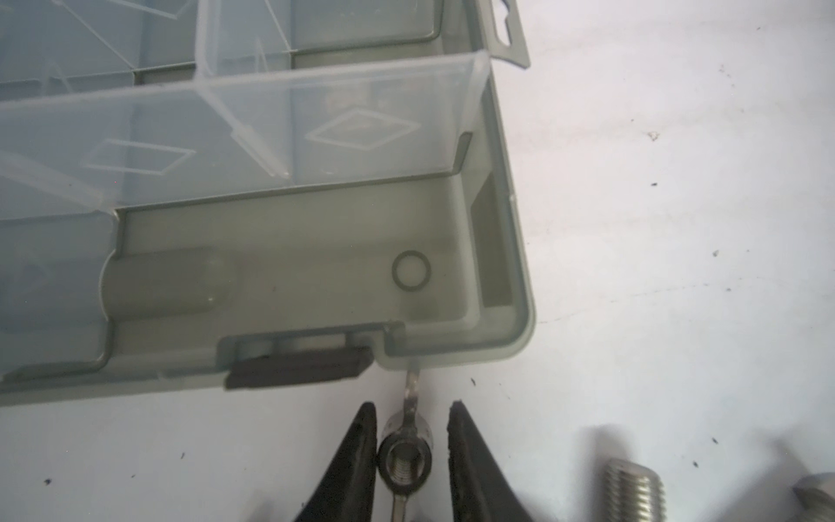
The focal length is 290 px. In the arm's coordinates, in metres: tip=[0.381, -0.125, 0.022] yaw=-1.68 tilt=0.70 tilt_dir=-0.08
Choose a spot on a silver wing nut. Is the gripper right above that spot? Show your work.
Silver wing nut: at (405, 457)
Where the gripper would land: (411, 421)
Gap right in the picture ~ -0.002 m
Gap up in the picture ~ -0.008 m
Picture right, in the arm's axes = (cos(yaw), sin(yaw)) = (cos(-1.68), sin(-1.68)) = (-0.109, -0.994)
Picture up, in the arm's axes = (-sin(yaw), cos(yaw)) = (0.994, -0.109)
Move = gap right * picture right + gap up * picture up = -0.002 * (-0.109, -0.994) + (-0.008) * (0.994, -0.109) = (-0.008, 0.003) m
Target = tip + move = (0.381, -0.125) + (-0.008, 0.003) = (0.373, -0.122) m
Length of the move = sqrt((-0.008)**2 + 0.003**2) = 0.009 m
Lined up (within 0.02 m)? 0.009 < 0.02, so yes
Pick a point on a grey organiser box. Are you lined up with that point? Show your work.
Grey organiser box: at (519, 270)
Where the gripper would land: (411, 421)
Gap right in the picture ~ 0.027 m
Gap up in the picture ~ 0.040 m
Picture right, in the arm's axes = (cos(yaw), sin(yaw)) = (cos(-1.68), sin(-1.68)) = (-0.109, -0.994)
Picture up, in the arm's axes = (-sin(yaw), cos(yaw)) = (0.994, -0.109)
Move = gap right * picture right + gap up * picture up = 0.027 * (-0.109, -0.994) + 0.040 * (0.994, -0.109) = (0.037, -0.031) m
Target = tip + move = (0.381, -0.125) + (0.037, -0.031) = (0.418, -0.156) m
Length of the move = sqrt(0.037**2 + (-0.031)**2) = 0.048 m
Lined up (within 0.02 m)? 0.048 >= 0.02, so no
